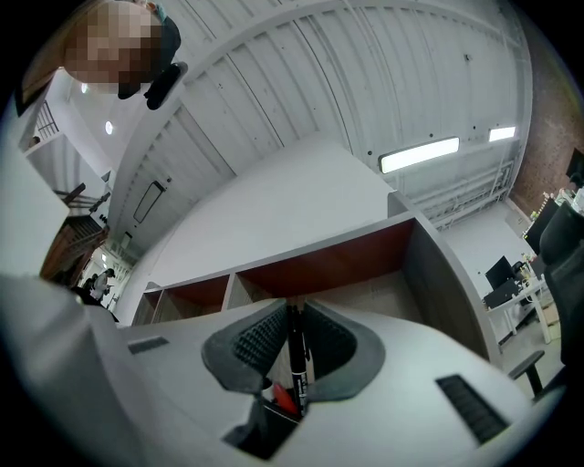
Between the surface at column 306, row 173 and the surface at column 182, row 178, how much farther out is the latter (inches)? No need to be exact. Leave out the unit.
38

What's the extra depth of the surface at column 329, row 114 beyond the surface at column 404, row 275 (inches)? No need to be exact. Leave out the unit.
40

Please compare the surface at column 417, row 174 and the surface at column 367, row 263 and say which is nearer to the camera.
surface at column 367, row 263

Estimate the distance from the camera to the surface at column 295, row 159. In inches, please. No need to be exact. Leave out the unit.
35

Straight-line distance, the surface at column 295, row 159 to the surface at column 367, row 263 (inches)? No need to be exact. Leave out the unit.
36

What's the length of the vector from the surface at column 182, row 178 to the surface at column 417, row 174 (inches)? No need to be exact. Leave out the unit.
135

